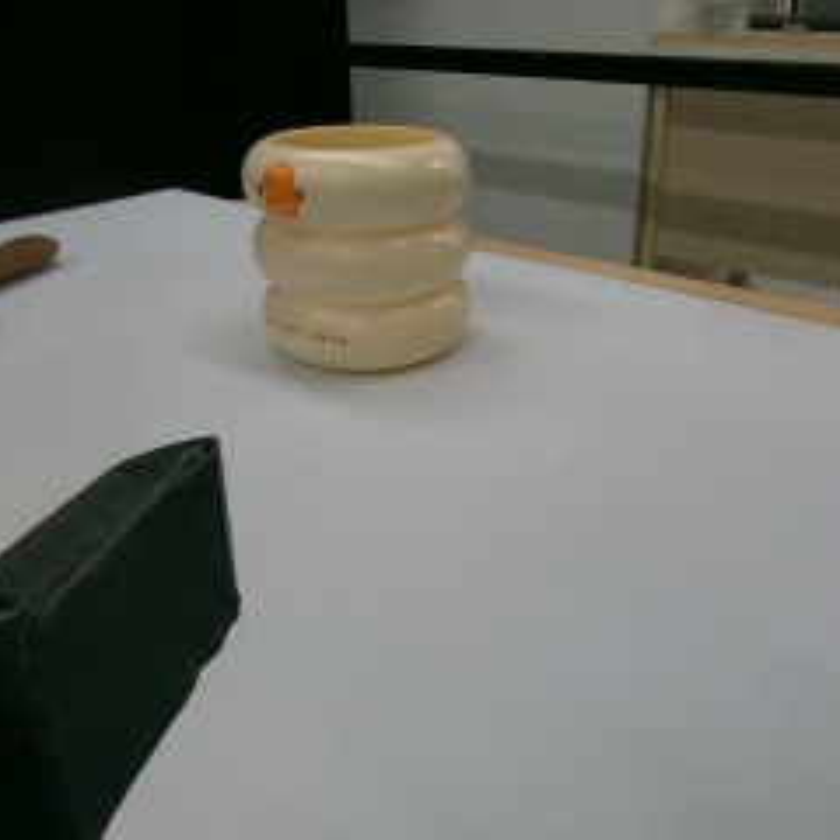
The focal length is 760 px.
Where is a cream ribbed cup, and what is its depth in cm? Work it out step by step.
Position in the image: (358, 246)
Edge pixels: (253, 250), (467, 250)
Size in the image = 467 - 253 = 214 px
Physical size ≈ 9.6 cm
Distance = focal length × physical size / size in the image = 760 × 9.6 / 214 = 34.1 cm
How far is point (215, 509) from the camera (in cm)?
8.9
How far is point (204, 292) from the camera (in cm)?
45.6
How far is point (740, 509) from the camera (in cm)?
26.3
